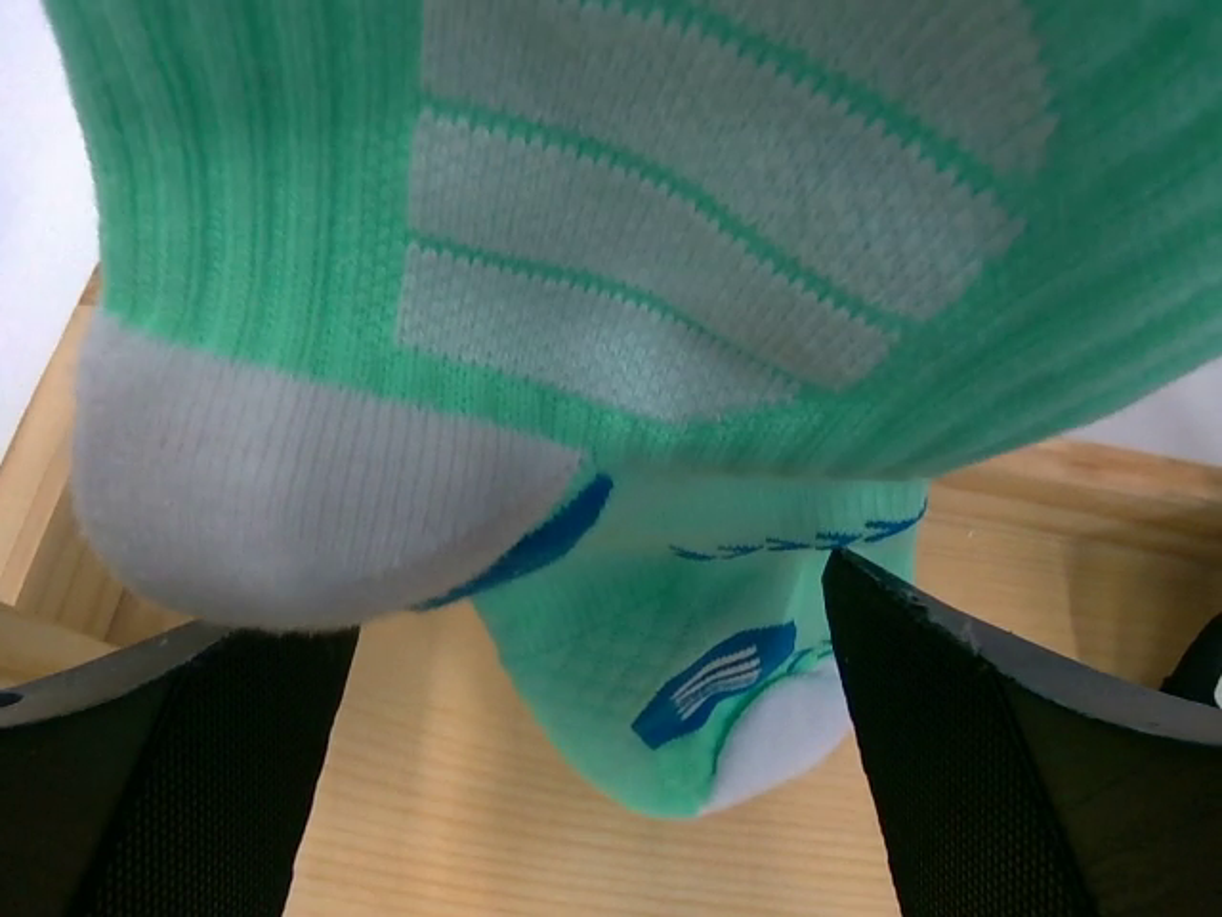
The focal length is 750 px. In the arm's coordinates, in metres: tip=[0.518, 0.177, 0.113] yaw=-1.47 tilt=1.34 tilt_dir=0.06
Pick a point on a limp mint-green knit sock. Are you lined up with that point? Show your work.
Limp mint-green knit sock: pixel (575, 314)
Where the gripper would land if lowered vertically: (592, 566)
Error right in the image ≈ -0.016 m
Error up in the image ≈ -0.005 m (as if seen from straight overhead; perspective puts the point's pixel above the landing spot)
Image right, in the arm's axes = (cos(yaw), sin(yaw)) = (cos(-1.47), sin(-1.47)) = (0.101, -0.995)
Image up, in the arm's axes = (-sin(yaw), cos(yaw)) = (0.995, 0.101)
Move = error right * image right + error up * image up = -0.016 * (0.101, -0.995) + (-0.005) * (0.995, 0.101) = (-0.007, 0.015) m
Goal = tip + move = (0.518, 0.177) + (-0.007, 0.015) = (0.511, 0.192) m
Distance to move = sqrt((-0.007)^2 + 0.015^2) = 0.017 m
Lined up (within 0.02 m)? 0.017 < 0.02, so yes
